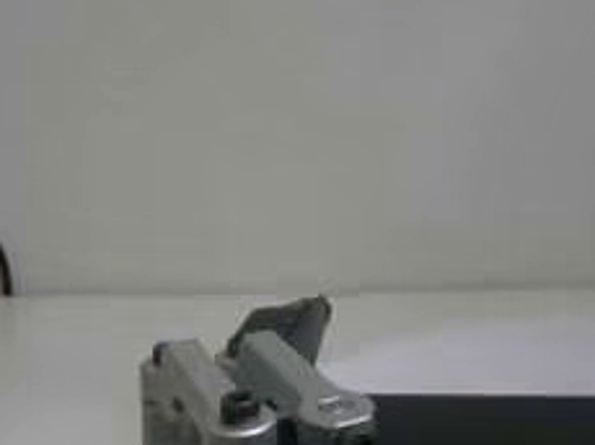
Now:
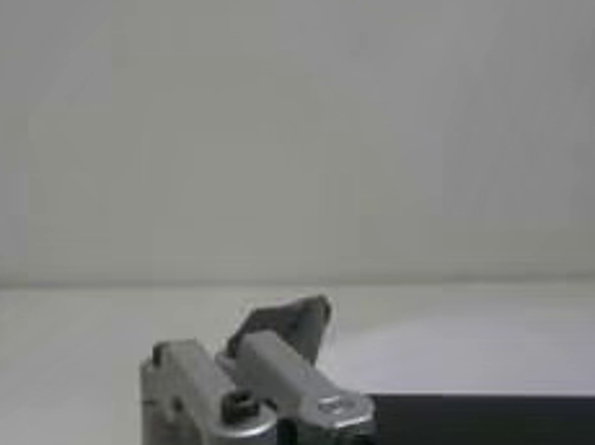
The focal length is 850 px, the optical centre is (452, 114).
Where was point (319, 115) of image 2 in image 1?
[343, 119]
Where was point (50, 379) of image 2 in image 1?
[72, 383]
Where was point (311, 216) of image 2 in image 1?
[336, 221]
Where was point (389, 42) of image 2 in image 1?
[412, 45]
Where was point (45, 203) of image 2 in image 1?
[73, 209]
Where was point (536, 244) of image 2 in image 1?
[565, 249]
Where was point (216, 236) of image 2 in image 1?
[241, 242]
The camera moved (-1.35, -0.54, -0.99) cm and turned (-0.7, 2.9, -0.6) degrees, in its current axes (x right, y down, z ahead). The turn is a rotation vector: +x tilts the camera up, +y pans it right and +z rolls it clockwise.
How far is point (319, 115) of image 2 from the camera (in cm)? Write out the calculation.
In image 1: (343, 119)
Lens distortion: small
Corrected for the turn = (343, 119) rotated by (0.7, -2.9, 0.6) degrees = (299, 107)
Parallax in x = 299 - 319 = -20 px
Pixels from centre = 299 - 452 = -153 px
Depth = (focal length · move right - pixels from centre · move ahead) / parallax = (850 · (-1.35) - (-153) · (-0.99)) / (-20) = (-1147.5 - 151.47) / (-20) = -1298.97 / (-20) = 64.9 cm
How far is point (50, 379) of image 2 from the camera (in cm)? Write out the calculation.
In image 1: (72, 383)
Lens distortion: small
Corrected for the turn = (72, 383) rotated by (0.7, -2.9, 0.6) degrees = (18, 374)
Parallax in x = 18 - 50 = -32 px
Pixels from centre = 18 - 452 = -434 px
Depth = (focal length · move right - pixels from centre · move ahead) / parallax = (850 · (-1.35) - (-434) · (-0.99)) / (-32) = (-1147.5 - 429.66) / (-32) = -1577.16 / (-32) = 49.3 cm
